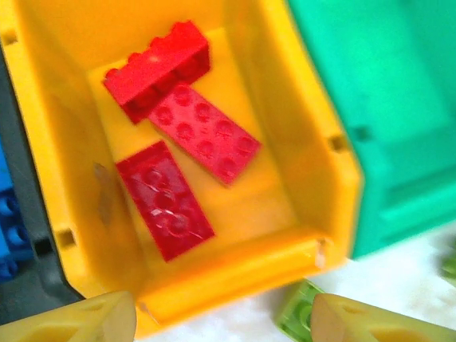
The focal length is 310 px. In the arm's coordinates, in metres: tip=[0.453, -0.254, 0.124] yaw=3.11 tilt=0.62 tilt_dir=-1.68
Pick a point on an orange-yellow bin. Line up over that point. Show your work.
Orange-yellow bin: at (321, 151)
Going straight down, the gripper lands at: (216, 283)
Offset right in the image ≈ 0.043 m
Offset up in the image ≈ 0.058 m
Image right, in the arm's axes = (cos(yaw), sin(yaw)) = (cos(3.11), sin(3.11)) = (-1.000, 0.032)
Image up, in the arm's axes = (-sin(yaw), cos(yaw)) = (-0.032, -1.000)
Move = offset right × image right + offset up × image up = 0.043 × (-1.000, 0.032) + 0.058 × (-0.032, -1.000) = (-0.045, -0.057) m
New position = tip + move = (0.453, -0.254) + (-0.045, -0.057) = (0.408, -0.311) m
Distance to move = √((-0.045)² + (-0.057)²) = 0.073 m
Lined up before the move (within 0.02 m)? 0.073 ≥ 0.02, so no
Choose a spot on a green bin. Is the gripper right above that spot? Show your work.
Green bin: at (401, 119)
Going straight down, the gripper lands at: (216, 283)
Offset right in the image ≈ 0.123 m
Offset up in the image ≈ 0.101 m
Image right, in the arm's axes = (cos(yaw), sin(yaw)) = (cos(3.11), sin(3.11)) = (-1.000, 0.032)
Image up, in the arm's axes = (-sin(yaw), cos(yaw)) = (-0.032, -1.000)
Move = offset right × image right + offset up × image up = 0.123 × (-1.000, 0.032) + 0.101 × (-0.032, -1.000) = (-0.126, -0.097) m
New position = tip + move = (0.453, -0.254) + (-0.126, -0.097) = (0.327, -0.351) m
Distance to move = √((-0.126)² + (-0.097)²) = 0.159 m
Lined up (within 0.02 m)? 0.159 ≥ 0.02, so no
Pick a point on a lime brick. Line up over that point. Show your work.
Lime brick: at (296, 315)
Going straight down, the gripper lands at: (216, 283)
Offset right in the image ≈ 0.046 m
Offset up in the image ≈ -0.020 m
Image right, in the arm's axes = (cos(yaw), sin(yaw)) = (cos(3.11), sin(3.11)) = (-1.000, 0.032)
Image up, in the arm's axes = (-sin(yaw), cos(yaw)) = (-0.032, -1.000)
Move = offset right × image right + offset up × image up = 0.046 × (-1.000, 0.032) + (-0.020) × (-0.032, -1.000) = (-0.045, 0.021) m
New position = tip + move = (0.453, -0.254) + (-0.045, 0.021) = (0.408, -0.233) m
Distance to move = √((-0.045)² + 0.021²) = 0.050 m
Lined up before the move (within 0.02 m)? 0.050 ≥ 0.02, so no
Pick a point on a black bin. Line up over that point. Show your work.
Black bin: at (26, 279)
Going straight down, the gripper lands at: (216, 283)
Offset right in the image ≈ -0.117 m
Offset up in the image ≈ -0.003 m
Image right, in the arm's axes = (cos(yaw), sin(yaw)) = (cos(3.11), sin(3.11)) = (-1.000, 0.032)
Image up, in the arm's axes = (-sin(yaw), cos(yaw)) = (-0.032, -1.000)
Move = offset right × image right + offset up × image up = -0.117 × (-1.000, 0.032) + (-0.003) × (-0.032, -1.000) = (0.117, -0.001) m
New position = tip + move = (0.453, -0.254) + (0.117, -0.001) = (0.570, -0.255) m
Distance to move = √(0.117² + (-0.001)²) = 0.117 m
Lined up before the move (within 0.02 m)? 0.117 ≥ 0.02, so no
